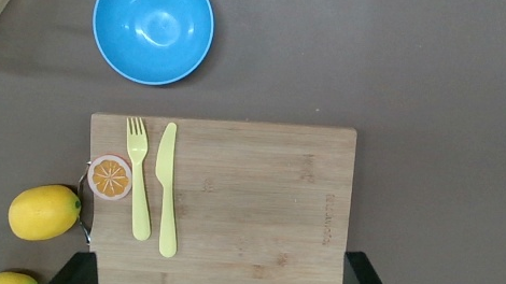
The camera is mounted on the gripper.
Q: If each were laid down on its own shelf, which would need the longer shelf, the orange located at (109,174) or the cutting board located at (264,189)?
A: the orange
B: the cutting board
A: B
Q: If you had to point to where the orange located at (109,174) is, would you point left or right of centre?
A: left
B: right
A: A
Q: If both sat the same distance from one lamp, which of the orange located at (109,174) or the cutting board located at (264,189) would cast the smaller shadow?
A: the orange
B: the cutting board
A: A
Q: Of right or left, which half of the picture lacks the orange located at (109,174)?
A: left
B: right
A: B
